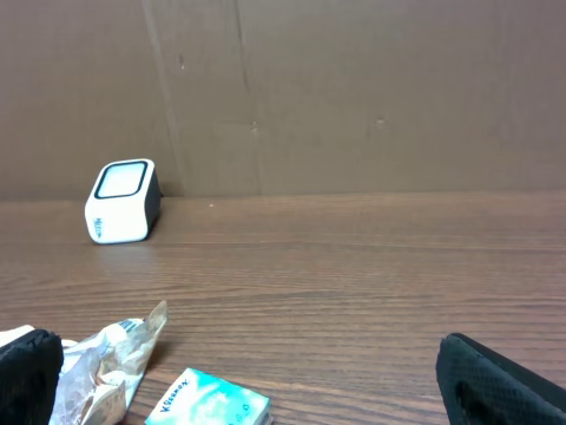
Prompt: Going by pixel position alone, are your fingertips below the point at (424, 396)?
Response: No.

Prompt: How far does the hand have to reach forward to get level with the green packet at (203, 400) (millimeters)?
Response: 114 mm.

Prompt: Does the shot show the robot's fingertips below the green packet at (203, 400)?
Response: No.

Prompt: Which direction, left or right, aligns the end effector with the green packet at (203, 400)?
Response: Left.

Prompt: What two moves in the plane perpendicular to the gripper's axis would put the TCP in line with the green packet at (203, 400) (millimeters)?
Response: Left: 37 mm; down: 159 mm.

